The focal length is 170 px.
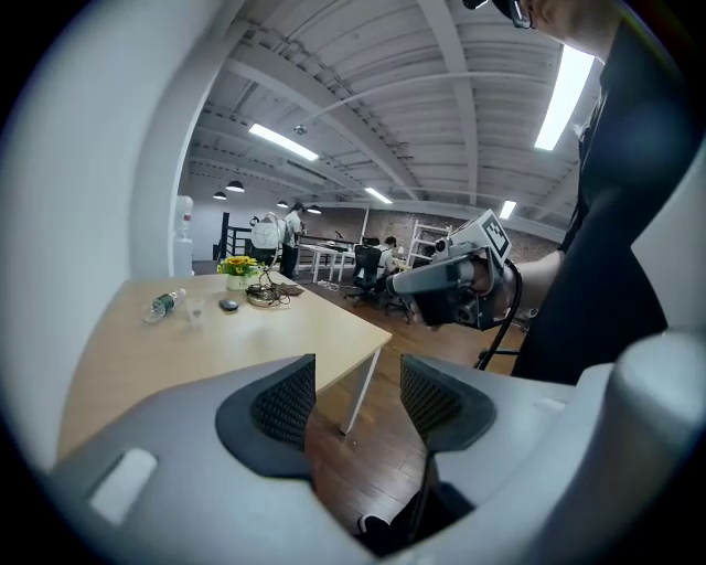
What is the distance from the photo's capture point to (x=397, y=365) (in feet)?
4.98

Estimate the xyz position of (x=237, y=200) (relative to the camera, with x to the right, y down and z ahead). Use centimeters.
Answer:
(-388.3, -262.8, 459.1)

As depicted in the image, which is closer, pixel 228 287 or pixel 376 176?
pixel 228 287

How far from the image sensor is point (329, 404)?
99.2 centimetres

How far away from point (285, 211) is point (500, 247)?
658.8cm

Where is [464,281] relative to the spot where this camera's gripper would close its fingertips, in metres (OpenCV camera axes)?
(0.122, -0.050, 0.066)

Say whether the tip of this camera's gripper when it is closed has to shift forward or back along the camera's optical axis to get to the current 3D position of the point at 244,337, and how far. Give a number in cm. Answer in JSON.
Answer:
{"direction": "forward", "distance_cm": 34.6}

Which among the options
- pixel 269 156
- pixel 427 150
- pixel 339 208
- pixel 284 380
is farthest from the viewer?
pixel 339 208

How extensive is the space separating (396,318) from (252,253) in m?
2.72

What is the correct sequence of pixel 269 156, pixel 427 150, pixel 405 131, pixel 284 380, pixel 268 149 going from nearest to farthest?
pixel 284 380, pixel 405 131, pixel 427 150, pixel 268 149, pixel 269 156

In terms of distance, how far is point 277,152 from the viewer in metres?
2.84

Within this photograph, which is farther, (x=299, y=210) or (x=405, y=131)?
(x=299, y=210)

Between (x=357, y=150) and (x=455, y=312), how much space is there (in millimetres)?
3826

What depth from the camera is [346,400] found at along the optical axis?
3.463 ft

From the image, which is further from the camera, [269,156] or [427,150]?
[269,156]

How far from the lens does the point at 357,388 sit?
71.8 centimetres

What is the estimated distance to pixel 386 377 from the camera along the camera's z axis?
52.51 inches

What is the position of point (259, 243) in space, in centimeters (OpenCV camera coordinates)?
(-40.3, -15.2, 64.8)

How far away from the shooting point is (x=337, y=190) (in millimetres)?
4793

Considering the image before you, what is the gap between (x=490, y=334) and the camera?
8.332ft

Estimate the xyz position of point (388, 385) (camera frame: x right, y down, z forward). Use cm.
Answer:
(28.9, 89.7, 124.6)

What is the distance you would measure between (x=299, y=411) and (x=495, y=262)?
0.24 metres

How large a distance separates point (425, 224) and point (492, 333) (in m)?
3.34

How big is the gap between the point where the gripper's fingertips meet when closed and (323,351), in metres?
0.43

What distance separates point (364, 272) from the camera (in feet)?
9.21

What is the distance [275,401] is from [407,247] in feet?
16.76

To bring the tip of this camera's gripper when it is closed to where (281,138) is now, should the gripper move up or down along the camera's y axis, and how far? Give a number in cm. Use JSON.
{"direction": "up", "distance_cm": 205.7}
